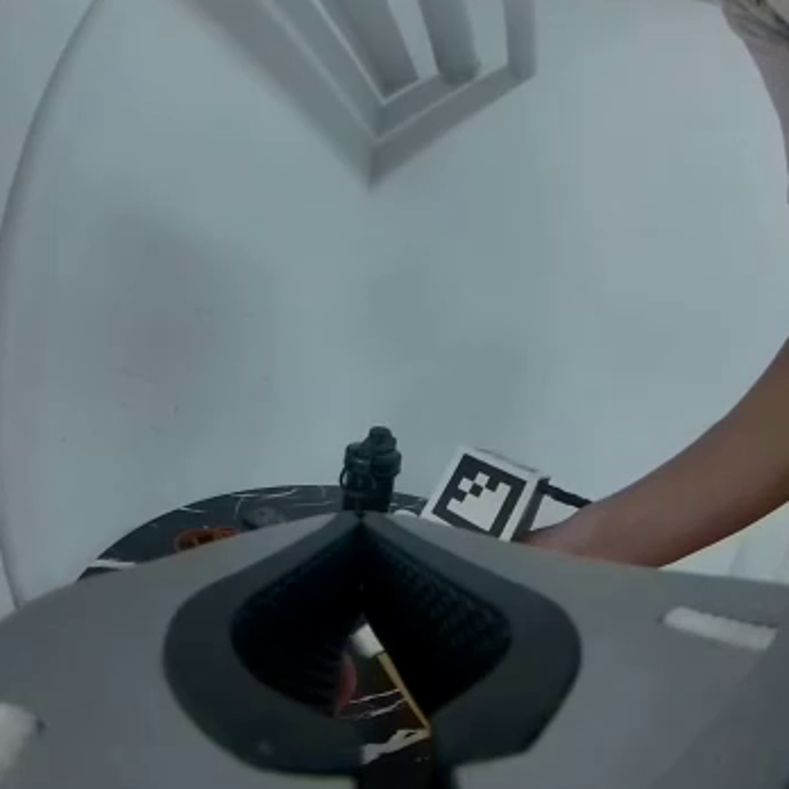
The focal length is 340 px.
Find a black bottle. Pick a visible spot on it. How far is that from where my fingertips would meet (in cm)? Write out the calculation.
Where the fingertips would meet: at (380, 502), depth ≈ 11.0 cm
Black bottle: at (372, 468), depth ≈ 47.5 cm
Ahead = object depth − fingertip depth = 47.5 − 11.0 = 36.5 cm
Right of the fingertips ≈ 1.4 cm
Down from the fingertips ≈ 12.3 cm
Distance = √(ahead² + right² + down²) = √(36.5² + 1.4² + 12.3²) = 38.5 cm
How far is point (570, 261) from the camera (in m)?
0.858
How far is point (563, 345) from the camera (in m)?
0.859
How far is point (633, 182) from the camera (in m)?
0.773
